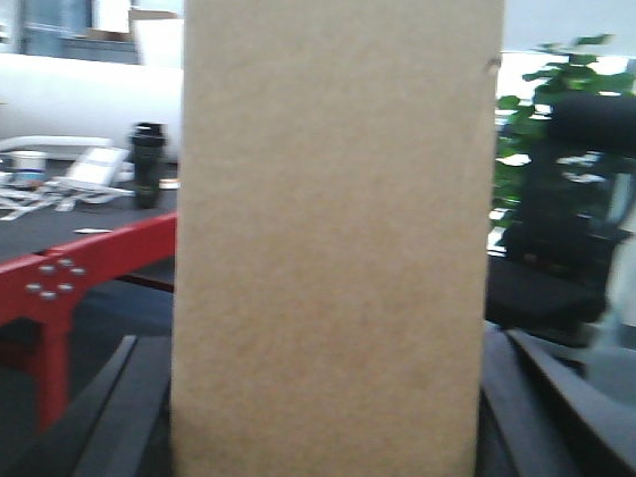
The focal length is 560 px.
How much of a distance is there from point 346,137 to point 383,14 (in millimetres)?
19

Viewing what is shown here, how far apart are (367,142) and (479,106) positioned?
0.018 metres

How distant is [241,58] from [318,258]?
1.27 inches

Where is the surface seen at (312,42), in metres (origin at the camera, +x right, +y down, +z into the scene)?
(-0.001, -0.029, 0.082)

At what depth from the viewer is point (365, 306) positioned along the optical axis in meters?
0.087

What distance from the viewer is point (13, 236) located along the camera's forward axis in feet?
3.934

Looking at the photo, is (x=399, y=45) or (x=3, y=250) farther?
(x=3, y=250)

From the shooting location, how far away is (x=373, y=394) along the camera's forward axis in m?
0.088

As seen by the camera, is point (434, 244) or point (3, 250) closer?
point (434, 244)

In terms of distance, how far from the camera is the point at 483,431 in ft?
0.285

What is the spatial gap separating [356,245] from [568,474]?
0.137 ft

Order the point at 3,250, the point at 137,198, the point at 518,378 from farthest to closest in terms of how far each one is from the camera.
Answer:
the point at 137,198
the point at 3,250
the point at 518,378

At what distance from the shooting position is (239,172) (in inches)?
3.34

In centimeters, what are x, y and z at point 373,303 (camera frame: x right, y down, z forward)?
(0.8, 1.0, 8.6)

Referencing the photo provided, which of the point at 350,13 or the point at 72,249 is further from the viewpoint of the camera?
the point at 72,249

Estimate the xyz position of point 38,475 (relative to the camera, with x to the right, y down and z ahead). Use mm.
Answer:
(-36, 30, 73)

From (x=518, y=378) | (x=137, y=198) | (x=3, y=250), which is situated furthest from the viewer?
(x=137, y=198)

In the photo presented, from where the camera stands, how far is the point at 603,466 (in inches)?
2.84

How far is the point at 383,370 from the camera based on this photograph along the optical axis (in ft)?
0.287

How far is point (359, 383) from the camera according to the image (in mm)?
88

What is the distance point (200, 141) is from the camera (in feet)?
0.278

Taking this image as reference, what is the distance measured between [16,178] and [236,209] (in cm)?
157.2
